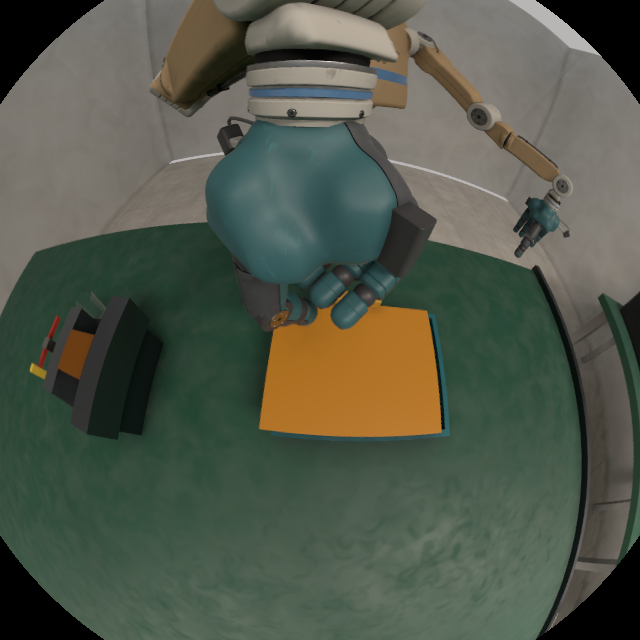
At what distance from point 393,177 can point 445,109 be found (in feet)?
11.21

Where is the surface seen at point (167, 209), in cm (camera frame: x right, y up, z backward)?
(-149.3, 108.2, -175.6)

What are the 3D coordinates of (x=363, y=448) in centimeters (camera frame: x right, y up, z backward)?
(5.6, -16.4, -26.3)

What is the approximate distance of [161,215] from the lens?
1708 mm

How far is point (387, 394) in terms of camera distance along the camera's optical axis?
251 millimetres

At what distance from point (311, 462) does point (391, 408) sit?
0.12 meters

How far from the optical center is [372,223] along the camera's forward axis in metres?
0.09

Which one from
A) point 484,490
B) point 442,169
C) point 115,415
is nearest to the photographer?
point 115,415

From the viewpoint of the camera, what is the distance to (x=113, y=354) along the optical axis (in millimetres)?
192

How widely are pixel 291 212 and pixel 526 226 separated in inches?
37.00

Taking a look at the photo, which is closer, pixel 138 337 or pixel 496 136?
pixel 138 337

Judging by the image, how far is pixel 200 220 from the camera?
5.406 ft

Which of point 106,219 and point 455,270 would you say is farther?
point 106,219

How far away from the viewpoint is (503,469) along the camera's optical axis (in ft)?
0.77

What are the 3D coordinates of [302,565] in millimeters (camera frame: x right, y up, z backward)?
(-22, -310, -175)

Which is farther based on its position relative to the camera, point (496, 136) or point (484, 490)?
point (496, 136)

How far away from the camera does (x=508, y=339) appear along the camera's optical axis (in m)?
0.36

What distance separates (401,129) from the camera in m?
2.14

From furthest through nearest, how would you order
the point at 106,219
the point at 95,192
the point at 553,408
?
the point at 106,219 → the point at 95,192 → the point at 553,408

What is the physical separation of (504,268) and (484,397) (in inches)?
14.74

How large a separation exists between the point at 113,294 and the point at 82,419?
1.063 ft

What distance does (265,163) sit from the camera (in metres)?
0.08

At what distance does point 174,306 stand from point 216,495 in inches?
12.02
